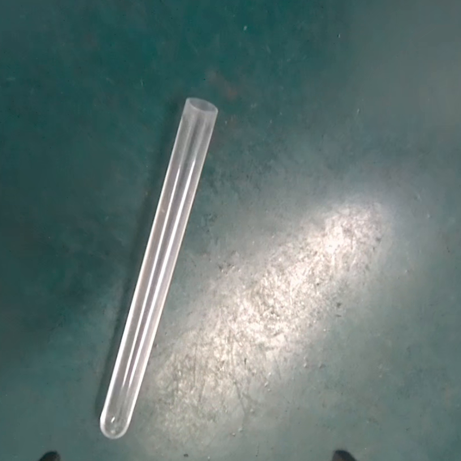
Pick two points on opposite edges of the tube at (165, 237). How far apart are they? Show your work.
True span ≈ 16.0 cm
Endpoints: (110, 438), (203, 100)
Span in the image = √((203 - 110)² + (438 - 100)²) = 351 px
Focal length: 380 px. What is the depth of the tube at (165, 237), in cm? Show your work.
Depth = focal length × true span / span in the image = 380 × 16.0 / 351 = 17.3 cm
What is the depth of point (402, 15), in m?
0.200
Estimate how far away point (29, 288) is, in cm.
17.2
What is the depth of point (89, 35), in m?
0.166
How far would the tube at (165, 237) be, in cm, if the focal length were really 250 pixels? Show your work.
Depth = focal length × true span / span in the image = 250 × 16.0 / 351 = 11.4 cm
